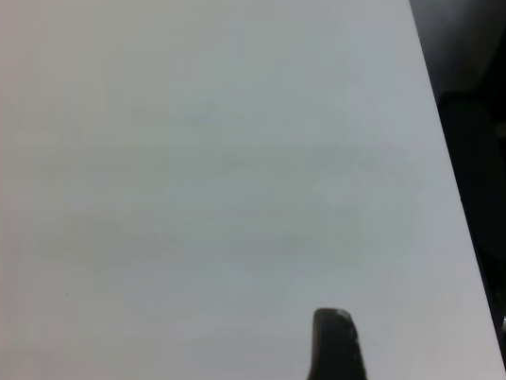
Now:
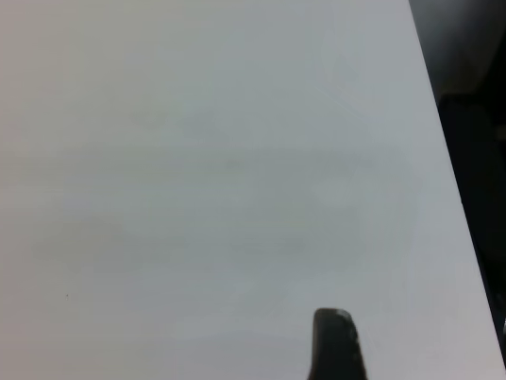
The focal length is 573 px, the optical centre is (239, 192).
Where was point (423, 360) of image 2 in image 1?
[422, 359]
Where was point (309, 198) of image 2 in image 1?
[308, 198]
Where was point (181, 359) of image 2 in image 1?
[182, 358]
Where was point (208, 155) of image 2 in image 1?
[208, 155]
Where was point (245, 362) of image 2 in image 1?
[245, 361]
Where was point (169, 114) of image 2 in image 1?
[169, 114]
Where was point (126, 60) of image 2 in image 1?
[127, 60]
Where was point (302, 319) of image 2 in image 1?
[302, 318]
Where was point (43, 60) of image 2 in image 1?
[44, 61]
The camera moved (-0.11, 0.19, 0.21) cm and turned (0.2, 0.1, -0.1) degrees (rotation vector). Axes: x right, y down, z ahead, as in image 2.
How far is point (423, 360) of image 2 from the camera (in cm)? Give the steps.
Match in image 1: (422, 359)
Lens distortion: small
Corrected for the turn = (422, 359) rotated by (-0.2, -0.1, 0.1) degrees = (421, 361)
Parallax in x = 421 − 423 = -2 px, too small to triangulate
Estimated depth ≈ 46.1 cm
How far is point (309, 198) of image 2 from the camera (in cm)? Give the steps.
Match in image 1: (308, 198)
Lens distortion: small
Corrected for the turn = (308, 198) rotated by (-0.2, -0.1, 0.1) degrees = (307, 200)
Parallax in x = 307 − 309 = -2 px, too small to triangulate
Estimated depth ≈ 53.3 cm
